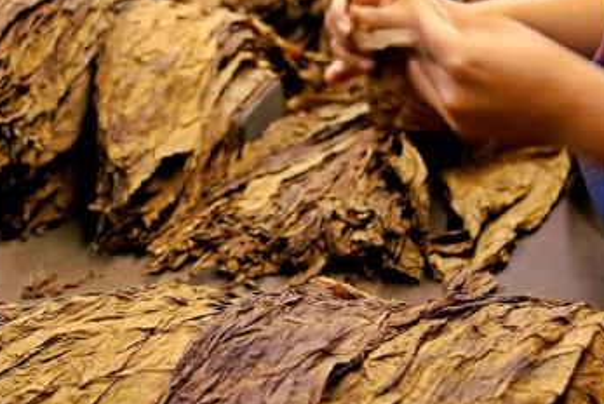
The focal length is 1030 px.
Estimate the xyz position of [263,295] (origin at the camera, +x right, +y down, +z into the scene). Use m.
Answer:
(-0.03, 0.08, 0.85)

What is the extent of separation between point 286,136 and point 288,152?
0.07 m

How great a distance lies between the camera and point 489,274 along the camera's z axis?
4.06 ft

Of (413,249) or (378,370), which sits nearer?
(378,370)

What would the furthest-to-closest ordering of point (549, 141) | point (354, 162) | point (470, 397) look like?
point (354, 162), point (549, 141), point (470, 397)

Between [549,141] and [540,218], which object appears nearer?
[549,141]

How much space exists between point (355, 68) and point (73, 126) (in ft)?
1.27

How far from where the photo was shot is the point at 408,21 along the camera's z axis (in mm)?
1263

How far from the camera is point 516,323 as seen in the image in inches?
30.1

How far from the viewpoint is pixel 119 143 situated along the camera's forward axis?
131 centimetres

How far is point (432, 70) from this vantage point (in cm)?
120

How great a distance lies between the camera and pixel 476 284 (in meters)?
1.17

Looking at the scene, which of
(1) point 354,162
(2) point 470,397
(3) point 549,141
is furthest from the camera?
(1) point 354,162

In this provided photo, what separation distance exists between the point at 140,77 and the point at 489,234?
0.50m

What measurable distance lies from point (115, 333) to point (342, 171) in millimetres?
533

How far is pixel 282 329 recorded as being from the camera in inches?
30.5

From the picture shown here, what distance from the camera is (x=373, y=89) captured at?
1366mm

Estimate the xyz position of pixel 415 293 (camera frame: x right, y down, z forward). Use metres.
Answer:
(0.13, 0.11, 1.21)

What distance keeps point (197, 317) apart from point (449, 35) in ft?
1.50

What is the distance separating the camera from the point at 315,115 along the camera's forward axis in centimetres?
150

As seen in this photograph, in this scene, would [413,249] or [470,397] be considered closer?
[470,397]

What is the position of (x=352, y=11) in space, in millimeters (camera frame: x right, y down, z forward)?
(65, -246, 1336)

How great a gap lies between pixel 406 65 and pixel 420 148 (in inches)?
5.7
